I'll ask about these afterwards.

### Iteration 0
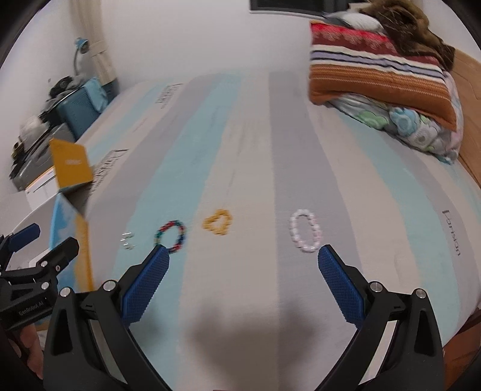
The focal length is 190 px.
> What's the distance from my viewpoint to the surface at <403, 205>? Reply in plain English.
12.7 in.
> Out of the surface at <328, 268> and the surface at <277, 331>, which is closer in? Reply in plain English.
I'd say the surface at <328, 268>.

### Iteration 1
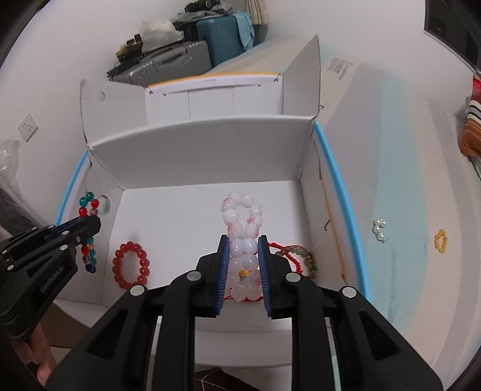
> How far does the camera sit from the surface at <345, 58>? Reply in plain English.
The surface at <345, 58> sits about 26.9 in away.
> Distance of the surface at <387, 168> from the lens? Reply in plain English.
I'd estimate 12.1 in.
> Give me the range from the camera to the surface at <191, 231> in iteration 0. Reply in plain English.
Roughly 12.4 in.
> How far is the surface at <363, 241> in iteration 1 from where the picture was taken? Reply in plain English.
Estimated at 9.0 in.
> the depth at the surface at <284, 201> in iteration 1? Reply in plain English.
10.7 in, roughly.
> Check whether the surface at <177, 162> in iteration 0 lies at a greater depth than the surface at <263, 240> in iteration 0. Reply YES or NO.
YES
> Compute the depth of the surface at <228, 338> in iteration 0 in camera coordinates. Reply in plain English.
Approximately 7.9 in.
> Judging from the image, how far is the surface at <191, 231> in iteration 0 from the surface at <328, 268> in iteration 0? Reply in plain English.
10.4 in
